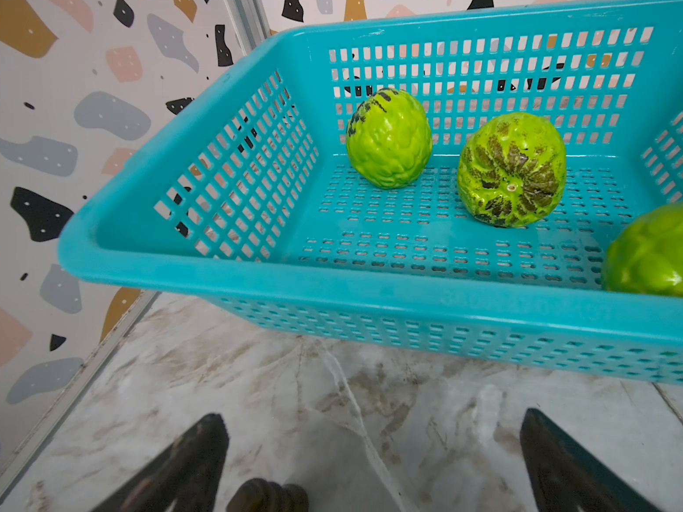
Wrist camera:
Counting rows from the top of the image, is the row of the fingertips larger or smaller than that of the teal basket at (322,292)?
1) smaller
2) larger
2

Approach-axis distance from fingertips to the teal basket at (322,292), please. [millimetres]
13mm

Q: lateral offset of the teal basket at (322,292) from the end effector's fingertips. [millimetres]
left: 16mm

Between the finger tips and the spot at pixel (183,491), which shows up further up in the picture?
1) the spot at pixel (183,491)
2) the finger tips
2

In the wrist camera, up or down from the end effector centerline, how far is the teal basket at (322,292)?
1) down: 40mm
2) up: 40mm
2

